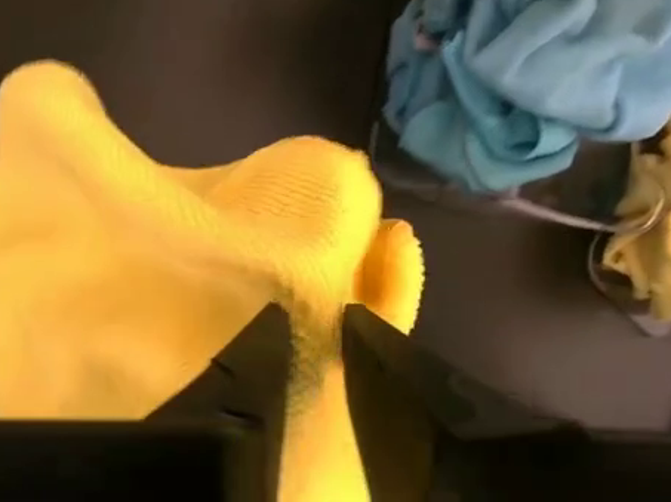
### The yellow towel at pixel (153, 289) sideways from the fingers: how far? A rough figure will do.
4 cm to the left

